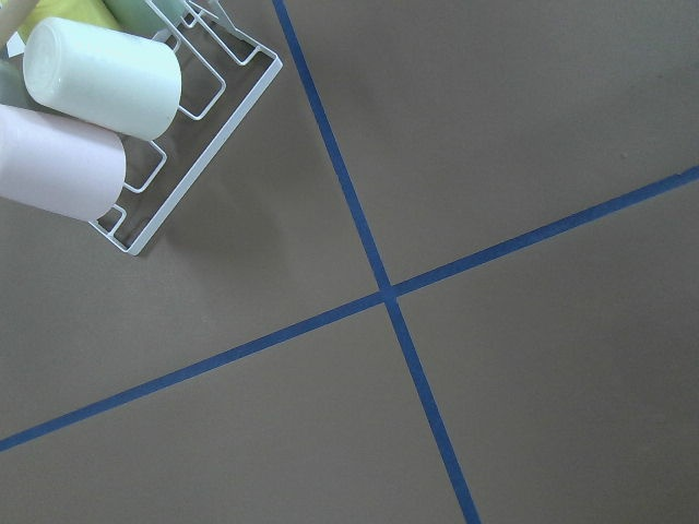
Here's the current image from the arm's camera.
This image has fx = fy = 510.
> Confirm or deny: the cup at [105, 76] is wider than 3 cm.
Yes
> The cup at [105, 76] is how far from the camera? Measure in cm.
34.3 cm
